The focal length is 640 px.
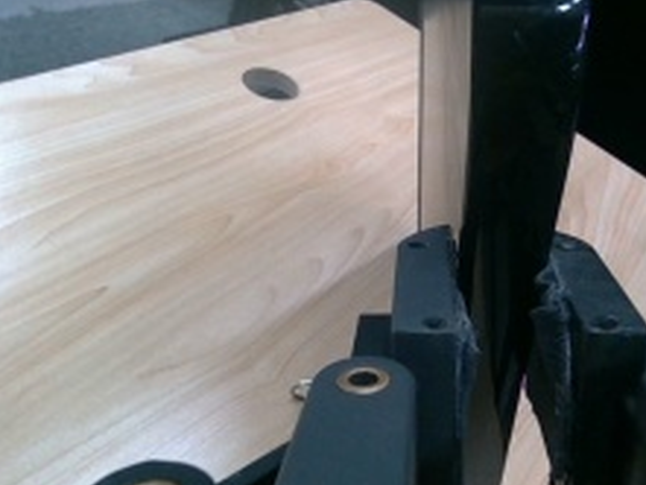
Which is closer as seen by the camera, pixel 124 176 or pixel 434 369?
pixel 434 369

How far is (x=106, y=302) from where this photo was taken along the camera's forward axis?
1.208 feet

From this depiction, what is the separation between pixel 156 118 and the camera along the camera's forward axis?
49.7 centimetres

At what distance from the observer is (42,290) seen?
1.197 feet

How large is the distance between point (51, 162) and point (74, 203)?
0.04 meters

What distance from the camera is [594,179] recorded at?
59.6 cm

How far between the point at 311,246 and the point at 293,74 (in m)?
0.22

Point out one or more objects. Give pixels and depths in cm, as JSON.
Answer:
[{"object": "board", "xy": [524, 86], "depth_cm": 7.2}]

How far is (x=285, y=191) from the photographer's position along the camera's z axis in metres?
0.47

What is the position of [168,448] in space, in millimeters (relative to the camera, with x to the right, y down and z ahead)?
(-73, 99, 314)

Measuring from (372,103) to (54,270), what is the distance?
0.32 m

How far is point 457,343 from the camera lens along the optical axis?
7.7 cm

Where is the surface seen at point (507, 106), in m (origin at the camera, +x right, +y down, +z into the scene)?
(0.022, -0.016, 0.074)

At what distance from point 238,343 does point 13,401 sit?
11.0 cm

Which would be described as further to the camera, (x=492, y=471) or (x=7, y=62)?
(x=7, y=62)

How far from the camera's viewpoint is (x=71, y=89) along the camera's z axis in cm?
49.6

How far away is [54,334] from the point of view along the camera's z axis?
34.7 cm

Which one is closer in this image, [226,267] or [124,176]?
[226,267]
